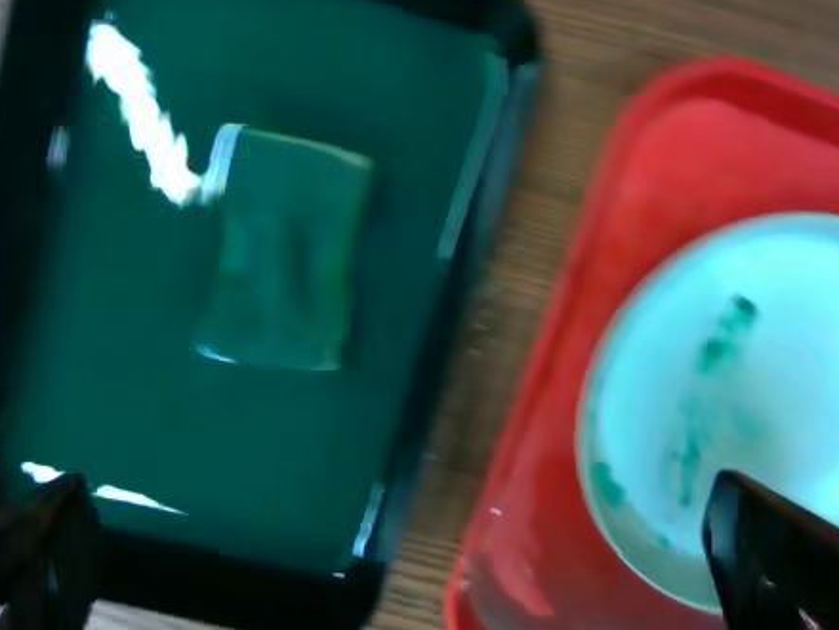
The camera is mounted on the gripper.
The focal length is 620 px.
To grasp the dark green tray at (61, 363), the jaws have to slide left.
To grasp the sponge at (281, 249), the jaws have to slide left.
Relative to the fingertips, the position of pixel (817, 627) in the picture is lower.
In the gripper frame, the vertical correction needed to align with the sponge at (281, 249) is 22 millimeters down.
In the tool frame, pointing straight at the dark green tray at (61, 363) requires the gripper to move down.
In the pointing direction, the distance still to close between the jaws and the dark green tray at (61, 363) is 156 millimeters.
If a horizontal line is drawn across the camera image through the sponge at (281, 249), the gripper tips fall below it.
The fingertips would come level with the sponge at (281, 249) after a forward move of 155 millimeters.
